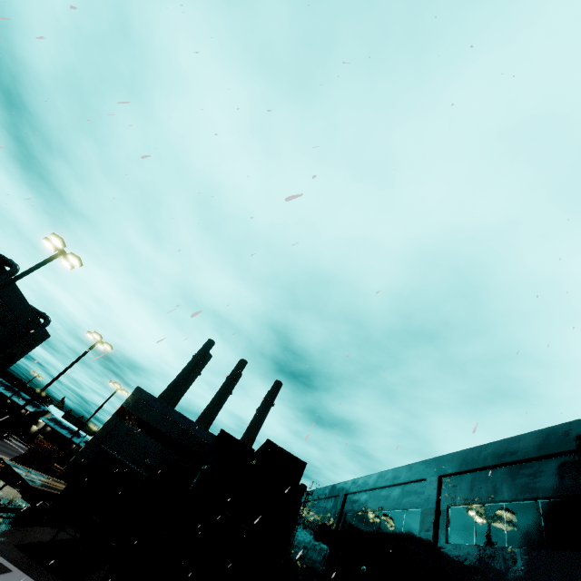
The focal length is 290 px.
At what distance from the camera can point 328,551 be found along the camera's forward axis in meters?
20.6

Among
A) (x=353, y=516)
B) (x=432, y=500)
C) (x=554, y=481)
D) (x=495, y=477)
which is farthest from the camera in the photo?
(x=353, y=516)

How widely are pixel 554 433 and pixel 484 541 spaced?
497 centimetres

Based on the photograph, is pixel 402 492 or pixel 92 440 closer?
pixel 402 492

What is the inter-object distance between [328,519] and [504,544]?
1692 cm

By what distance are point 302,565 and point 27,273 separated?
28615mm

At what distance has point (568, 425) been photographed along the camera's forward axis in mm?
10273

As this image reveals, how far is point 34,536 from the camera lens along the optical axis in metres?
13.8

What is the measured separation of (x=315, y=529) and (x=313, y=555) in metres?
2.15

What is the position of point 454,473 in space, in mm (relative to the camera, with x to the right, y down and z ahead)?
(7870, 8786, 13953)

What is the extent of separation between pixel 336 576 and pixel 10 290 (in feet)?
174

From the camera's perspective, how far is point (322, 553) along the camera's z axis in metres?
21.6

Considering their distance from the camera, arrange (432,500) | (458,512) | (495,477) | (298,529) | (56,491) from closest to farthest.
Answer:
1. (495,477)
2. (458,512)
3. (432,500)
4. (56,491)
5. (298,529)

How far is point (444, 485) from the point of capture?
47.0 feet

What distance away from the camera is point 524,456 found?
11.2m

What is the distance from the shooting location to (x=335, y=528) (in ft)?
70.1

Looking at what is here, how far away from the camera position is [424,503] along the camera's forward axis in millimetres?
14609

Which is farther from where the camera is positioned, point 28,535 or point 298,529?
point 298,529

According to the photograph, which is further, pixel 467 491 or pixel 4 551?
pixel 467 491

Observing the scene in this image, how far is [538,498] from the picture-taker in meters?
10.2

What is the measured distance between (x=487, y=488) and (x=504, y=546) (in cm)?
198

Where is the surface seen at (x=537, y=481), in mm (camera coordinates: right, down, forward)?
(8882, 6861, 10430)

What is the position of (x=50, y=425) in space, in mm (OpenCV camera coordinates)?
(-65402, 36719, 79125)
